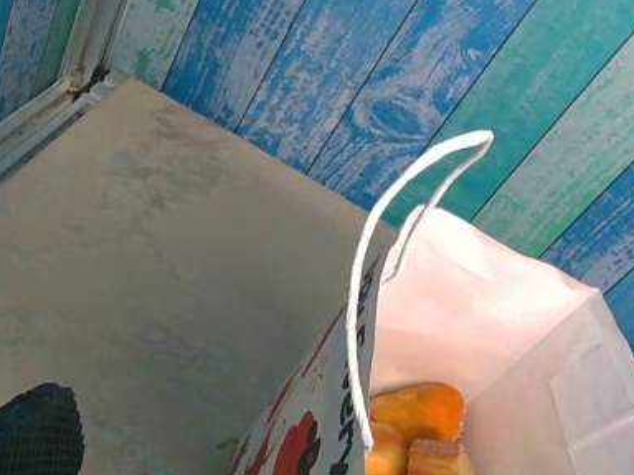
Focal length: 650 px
Query: Is the gap between the fingertips and the fake bread at 428,465 smaller than 340 mm?
Result: Yes.
Query: is the paper bag at 530,357 on the gripper's right side
Result: Yes.
Query: Give me the range from the camera to the paper bag at 530,357. Tell me briefly.
Result: About 373 mm from the camera.
